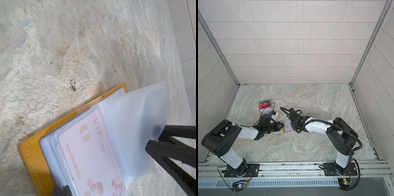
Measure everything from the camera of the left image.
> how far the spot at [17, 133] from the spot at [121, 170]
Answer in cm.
11.4
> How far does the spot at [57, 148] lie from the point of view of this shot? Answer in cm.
8.8
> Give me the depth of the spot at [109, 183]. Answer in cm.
12.3
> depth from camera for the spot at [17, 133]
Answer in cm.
7.7
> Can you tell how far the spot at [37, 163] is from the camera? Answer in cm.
8.0
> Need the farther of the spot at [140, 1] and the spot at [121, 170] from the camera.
spot at [140, 1]
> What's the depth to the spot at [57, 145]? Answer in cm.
8.8
